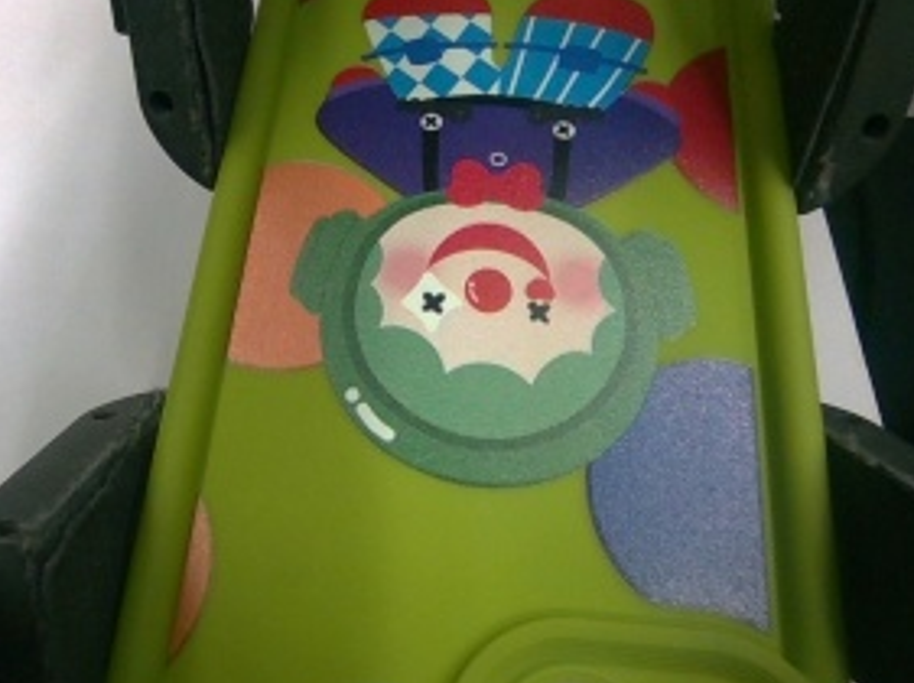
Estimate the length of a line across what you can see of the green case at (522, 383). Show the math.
Real size ≈ 6.9 cm
Endpoints: (174, 383), (814, 383)
Size in pixels = 814 − 174 = 640 px
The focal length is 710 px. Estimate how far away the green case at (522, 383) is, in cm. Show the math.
Depth = focal length × real size ÷ size in pixels = 710 × 6.9 ÷ 640 = 7.7 cm
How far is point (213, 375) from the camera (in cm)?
7.9
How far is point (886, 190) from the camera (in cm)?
29.4
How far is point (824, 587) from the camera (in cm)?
6.7
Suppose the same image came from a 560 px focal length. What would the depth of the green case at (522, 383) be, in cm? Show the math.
Depth = focal length × real size ÷ size in pixels = 560 × 6.9 ÷ 640 = 6.0 cm
